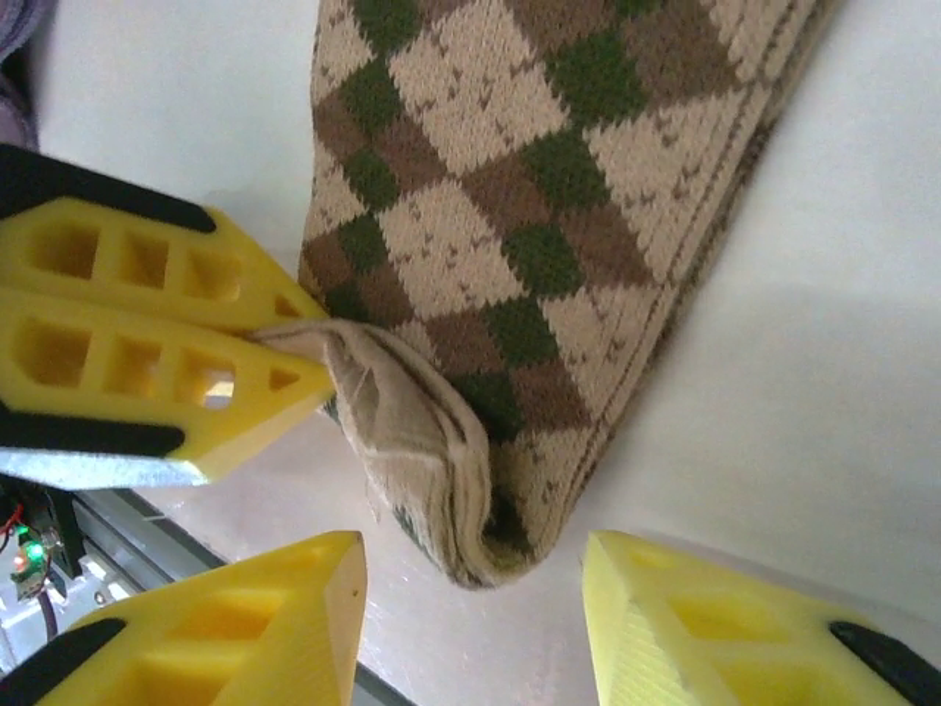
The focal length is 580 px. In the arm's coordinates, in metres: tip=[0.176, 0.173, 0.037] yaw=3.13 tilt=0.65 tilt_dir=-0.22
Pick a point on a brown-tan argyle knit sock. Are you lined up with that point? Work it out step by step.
Brown-tan argyle knit sock: at (534, 162)
Going straight down, the gripper lands at: (487, 549)
Gap right in the picture ≈ -0.002 m
Gap up in the picture ≈ 0.061 m
Picture right, in the arm's axes = (cos(yaw), sin(yaw)) = (cos(3.13), sin(3.13)) = (-1.000, 0.012)
Picture up, in the arm's axes = (-sin(yaw), cos(yaw)) = (-0.012, -1.000)
Move = gap right × picture right + gap up × picture up = -0.002 × (-1.000, 0.012) + 0.061 × (-0.012, -1.000) = (0.001, -0.061) m
New position = tip + move = (0.176, 0.173) + (0.001, -0.061) = (0.177, 0.112) m
Distance to move = √(0.001² + (-0.061)²) = 0.061 m
Lined up (within 0.02 m)? 0.061 ≥ 0.02, so no
